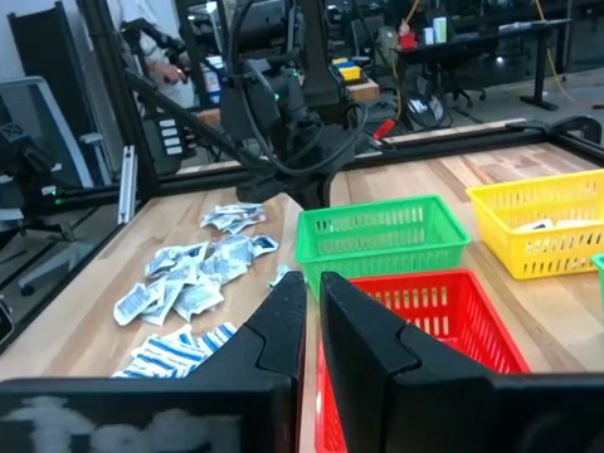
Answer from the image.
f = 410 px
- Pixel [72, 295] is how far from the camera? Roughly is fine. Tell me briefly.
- Estimated at 470 millimetres.
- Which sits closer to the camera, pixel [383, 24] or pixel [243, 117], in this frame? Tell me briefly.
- Pixel [243, 117] is the nearer one.
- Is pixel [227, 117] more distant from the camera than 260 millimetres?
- yep
